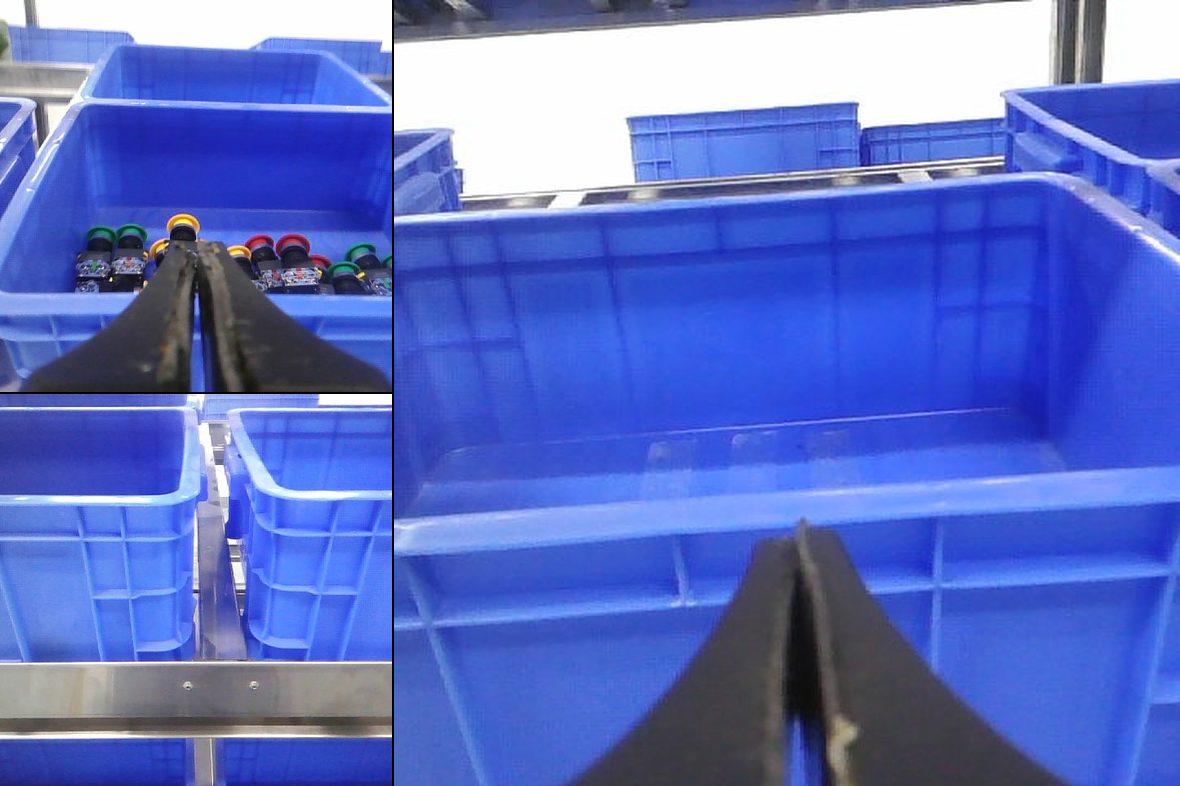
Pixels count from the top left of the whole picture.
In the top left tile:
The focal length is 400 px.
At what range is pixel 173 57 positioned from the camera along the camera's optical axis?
75.6cm

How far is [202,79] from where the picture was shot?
779 mm

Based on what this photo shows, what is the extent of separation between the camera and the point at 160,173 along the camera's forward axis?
541 mm

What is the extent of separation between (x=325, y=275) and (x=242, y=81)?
0.454 m

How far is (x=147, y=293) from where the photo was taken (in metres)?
0.085

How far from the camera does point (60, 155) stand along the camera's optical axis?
1.278 feet

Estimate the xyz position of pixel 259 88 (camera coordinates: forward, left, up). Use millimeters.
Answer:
(788, -127, 214)

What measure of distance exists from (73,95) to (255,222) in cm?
70.2

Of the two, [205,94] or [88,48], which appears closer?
[205,94]

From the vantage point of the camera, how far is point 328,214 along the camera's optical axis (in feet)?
1.930

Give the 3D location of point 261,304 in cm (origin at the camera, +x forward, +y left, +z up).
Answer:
(8.0, -1.3, -2.1)

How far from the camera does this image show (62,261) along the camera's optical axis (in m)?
0.396

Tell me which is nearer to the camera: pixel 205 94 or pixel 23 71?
pixel 205 94

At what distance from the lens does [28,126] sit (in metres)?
0.456

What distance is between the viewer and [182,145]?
51.8cm

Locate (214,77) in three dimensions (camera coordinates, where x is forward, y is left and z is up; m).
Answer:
(0.777, -0.037, 0.232)

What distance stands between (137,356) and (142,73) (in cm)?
75.8

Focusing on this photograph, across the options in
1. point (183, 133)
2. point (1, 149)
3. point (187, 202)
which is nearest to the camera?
point (1, 149)

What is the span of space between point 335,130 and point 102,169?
1.011ft

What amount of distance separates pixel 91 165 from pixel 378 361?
37.8 cm

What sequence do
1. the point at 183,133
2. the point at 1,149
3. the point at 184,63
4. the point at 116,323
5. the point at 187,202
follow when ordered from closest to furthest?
1. the point at 116,323
2. the point at 1,149
3. the point at 183,133
4. the point at 187,202
5. the point at 184,63

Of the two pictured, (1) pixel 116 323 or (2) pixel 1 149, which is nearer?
(1) pixel 116 323

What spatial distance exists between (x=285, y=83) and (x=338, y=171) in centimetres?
29.6
